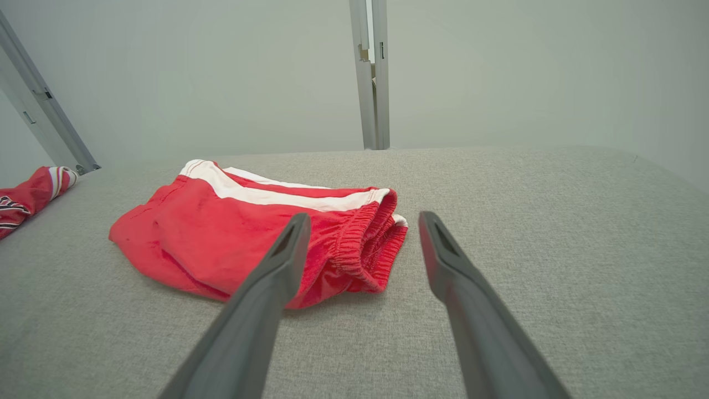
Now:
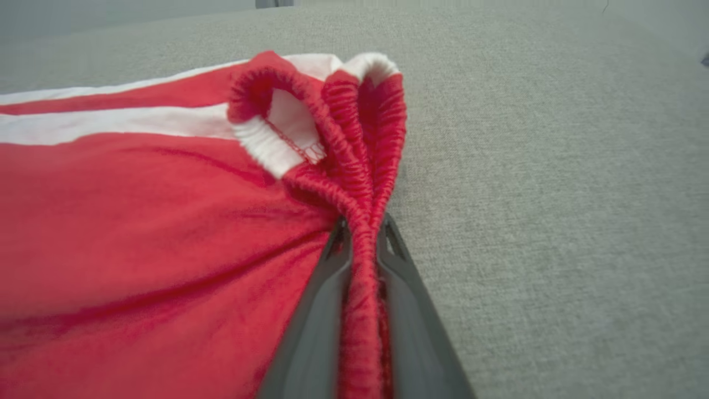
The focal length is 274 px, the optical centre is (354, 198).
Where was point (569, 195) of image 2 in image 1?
[607, 287]
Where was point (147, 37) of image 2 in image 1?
[327, 168]
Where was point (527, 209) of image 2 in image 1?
[582, 292]
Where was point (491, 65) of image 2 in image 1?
[553, 205]
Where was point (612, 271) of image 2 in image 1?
[634, 328]
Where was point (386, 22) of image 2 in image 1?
[477, 171]
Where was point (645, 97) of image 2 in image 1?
[661, 231]
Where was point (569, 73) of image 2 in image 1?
[606, 213]
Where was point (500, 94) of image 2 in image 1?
[560, 224]
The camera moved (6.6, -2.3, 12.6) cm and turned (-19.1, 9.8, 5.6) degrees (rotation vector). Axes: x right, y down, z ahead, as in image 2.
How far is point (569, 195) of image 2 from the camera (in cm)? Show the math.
In image 1: (607, 287)
Lens distortion: too large to triangulate
Estimated depth ≈ 11.6 cm
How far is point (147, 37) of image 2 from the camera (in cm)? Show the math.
In image 1: (327, 168)
Lens distortion: too large to triangulate
Estimated depth ≈ 23.4 cm
